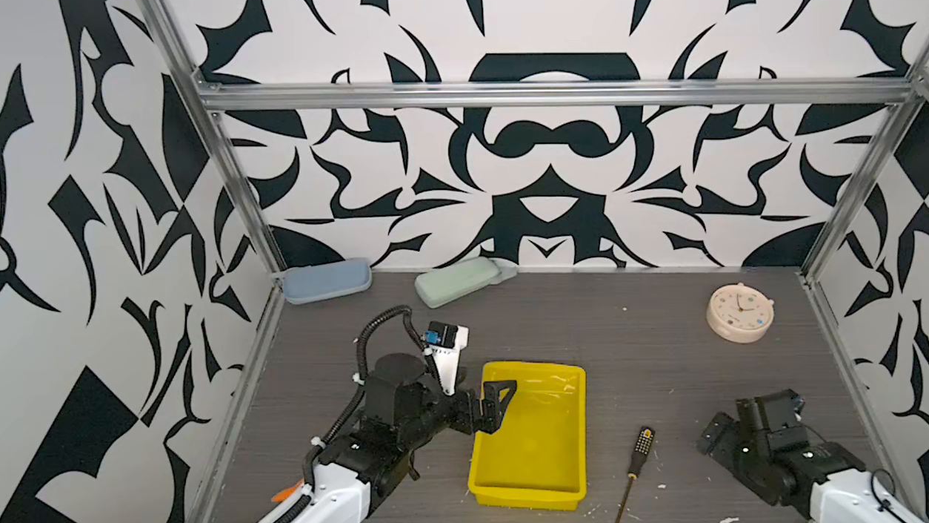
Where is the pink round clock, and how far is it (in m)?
(741, 312), 1.129 m
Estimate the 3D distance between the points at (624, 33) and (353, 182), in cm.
57.5
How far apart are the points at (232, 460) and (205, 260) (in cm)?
35.8
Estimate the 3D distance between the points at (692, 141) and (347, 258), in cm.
76.2
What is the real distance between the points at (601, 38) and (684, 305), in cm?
53.7
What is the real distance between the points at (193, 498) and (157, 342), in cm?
28.1
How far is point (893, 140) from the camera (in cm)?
100.5
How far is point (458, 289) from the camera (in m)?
1.186
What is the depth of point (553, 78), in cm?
95.6
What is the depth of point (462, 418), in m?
0.734
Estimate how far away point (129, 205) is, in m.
0.812
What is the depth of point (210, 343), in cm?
101.8
